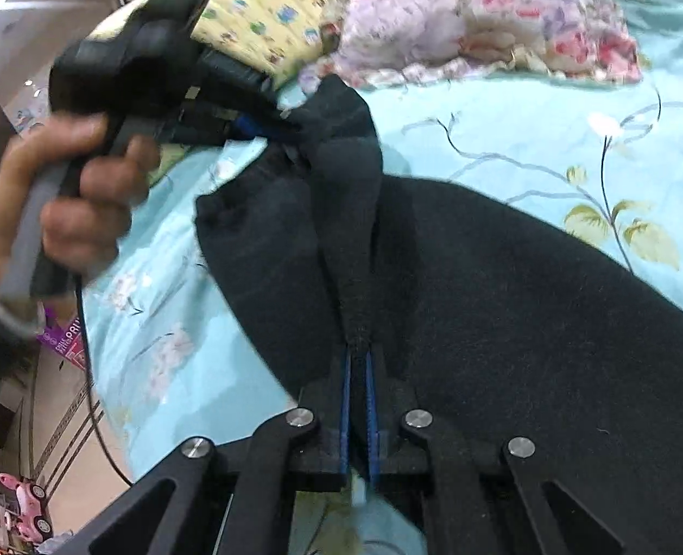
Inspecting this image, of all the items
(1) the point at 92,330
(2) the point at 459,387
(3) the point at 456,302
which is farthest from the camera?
(1) the point at 92,330

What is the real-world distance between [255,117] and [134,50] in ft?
0.318

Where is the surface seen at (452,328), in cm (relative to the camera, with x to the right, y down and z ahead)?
(5.6, 2.6, 16.1)

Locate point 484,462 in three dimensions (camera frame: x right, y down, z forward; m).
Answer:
(0.034, 0.046, 0.067)

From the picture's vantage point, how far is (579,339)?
0.412 feet

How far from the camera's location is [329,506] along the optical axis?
0.452ft

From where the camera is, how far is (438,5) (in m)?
0.285

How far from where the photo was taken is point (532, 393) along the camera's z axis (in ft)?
0.409

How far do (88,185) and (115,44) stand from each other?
0.077 m

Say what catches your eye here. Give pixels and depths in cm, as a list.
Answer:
- bed (521, 126): 22.8 cm
- pants (521, 300): 15.1 cm

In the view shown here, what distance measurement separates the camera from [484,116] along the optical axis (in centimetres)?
25.7

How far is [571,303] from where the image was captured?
135 mm

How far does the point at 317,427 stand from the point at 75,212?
0.510 feet

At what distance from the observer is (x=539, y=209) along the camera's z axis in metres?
0.183

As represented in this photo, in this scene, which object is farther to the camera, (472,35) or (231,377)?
(472,35)

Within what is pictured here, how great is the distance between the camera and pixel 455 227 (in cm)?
19.0

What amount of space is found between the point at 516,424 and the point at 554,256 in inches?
3.49

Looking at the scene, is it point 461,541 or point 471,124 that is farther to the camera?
point 471,124
